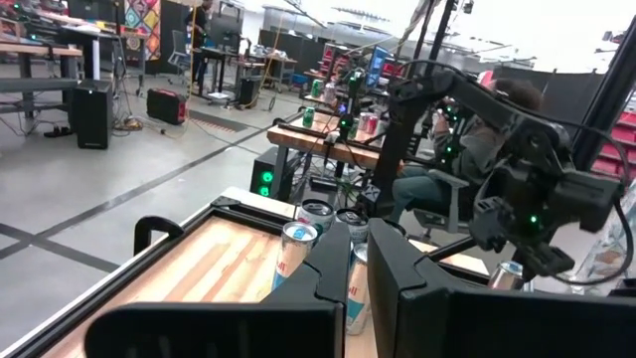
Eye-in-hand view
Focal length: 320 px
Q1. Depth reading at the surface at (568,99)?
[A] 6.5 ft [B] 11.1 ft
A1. [B]

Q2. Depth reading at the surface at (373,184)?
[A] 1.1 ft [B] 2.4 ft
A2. [B]

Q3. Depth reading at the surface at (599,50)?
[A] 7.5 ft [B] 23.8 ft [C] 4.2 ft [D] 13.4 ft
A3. [D]

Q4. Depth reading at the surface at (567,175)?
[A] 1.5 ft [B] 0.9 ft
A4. [A]

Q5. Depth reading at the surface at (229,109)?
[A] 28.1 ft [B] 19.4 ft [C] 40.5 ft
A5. [B]

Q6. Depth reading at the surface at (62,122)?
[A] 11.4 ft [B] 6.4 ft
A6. [A]

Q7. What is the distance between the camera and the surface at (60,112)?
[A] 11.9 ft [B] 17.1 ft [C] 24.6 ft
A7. [A]

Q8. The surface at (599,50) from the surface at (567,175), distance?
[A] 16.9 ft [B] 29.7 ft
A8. [A]

